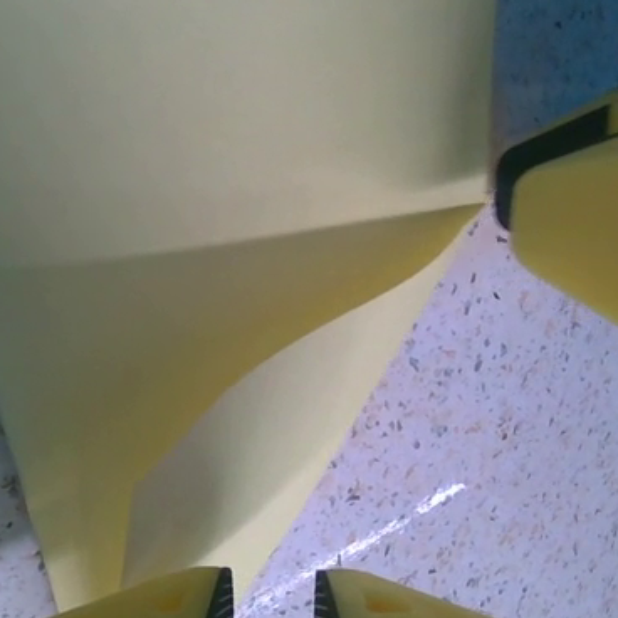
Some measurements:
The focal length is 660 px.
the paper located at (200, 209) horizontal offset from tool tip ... 12 millimeters left.
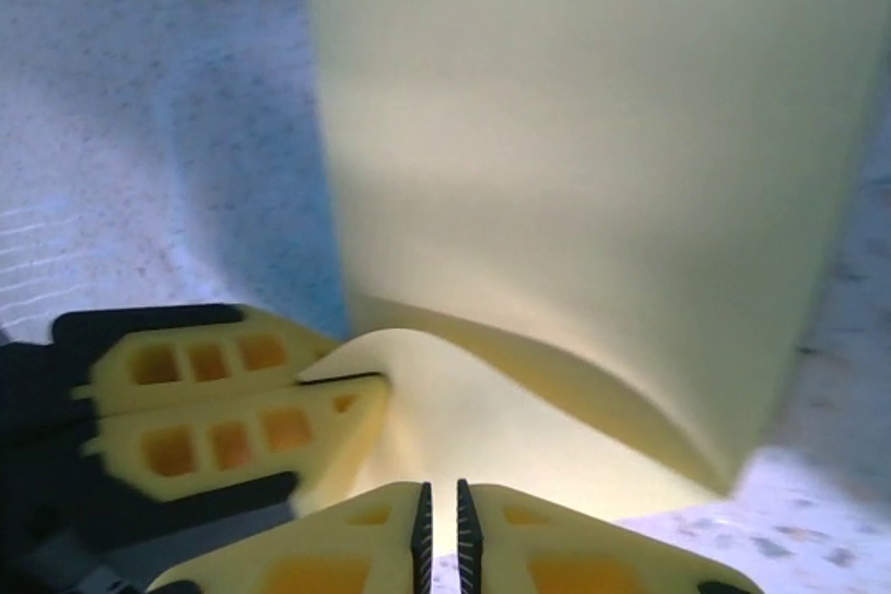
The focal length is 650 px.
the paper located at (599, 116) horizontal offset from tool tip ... 24 millimeters right.
